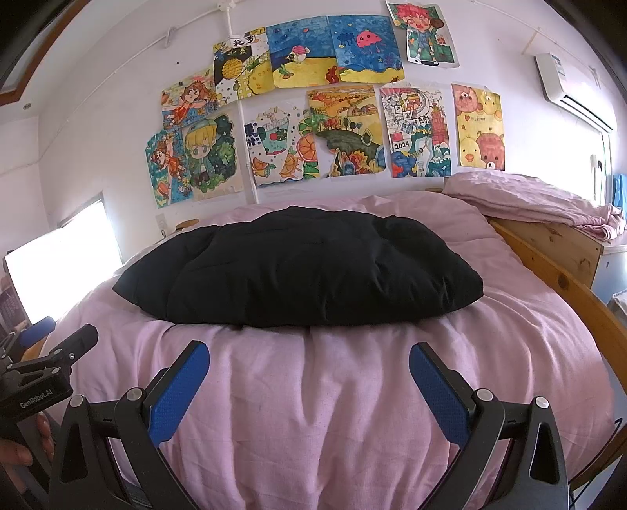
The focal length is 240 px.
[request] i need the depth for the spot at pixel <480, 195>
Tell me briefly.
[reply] The spot at pixel <480, 195> sits 50.9 cm from the camera.
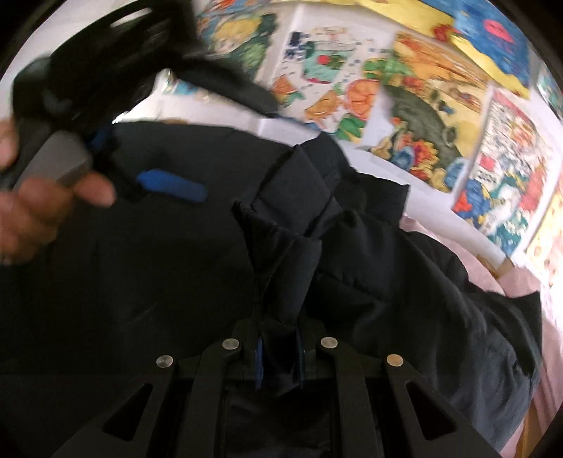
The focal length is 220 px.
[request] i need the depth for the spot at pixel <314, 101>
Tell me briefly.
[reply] The spot at pixel <314, 101> sits 44.9 cm from the camera.
